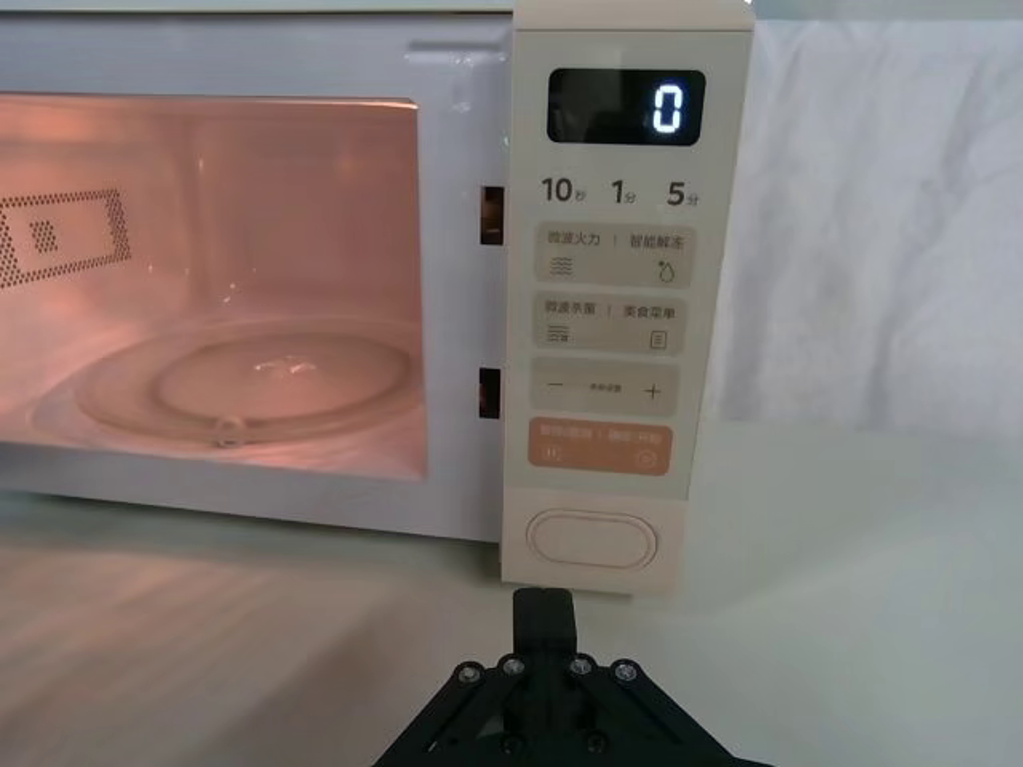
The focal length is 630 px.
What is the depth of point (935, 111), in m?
0.485
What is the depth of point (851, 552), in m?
0.351
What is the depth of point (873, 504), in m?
0.399
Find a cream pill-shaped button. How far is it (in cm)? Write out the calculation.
Location: (566, 536)
Edges: (526, 532), (655, 545)
Span in the image = sqrt((655 - 526)^2 + (545 - 532)^2) = 130 px
Actual span: about 5.7 cm
Distance = focal length * actual span / span in the image = 630 * 5.7 / 130 = 27.6 cm
